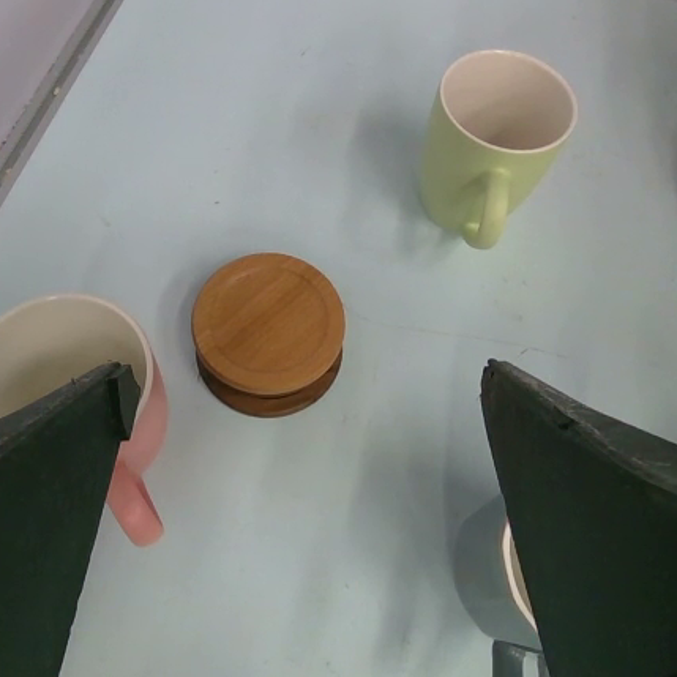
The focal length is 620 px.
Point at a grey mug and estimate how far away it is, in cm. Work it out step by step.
Position in the image: (482, 587)
Opposite edges: (472, 514), (504, 640)
Span in the image = sqrt((504 - 472)^2 + (640 - 514)^2) = 130 px
Real span ≈ 6.1 cm
Distance from the camera = focal length * real span / span in the image = 620 * 6.1 / 130 = 29.1 cm
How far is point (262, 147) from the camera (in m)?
0.459
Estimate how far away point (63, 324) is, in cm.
29.1
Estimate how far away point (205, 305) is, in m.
0.362
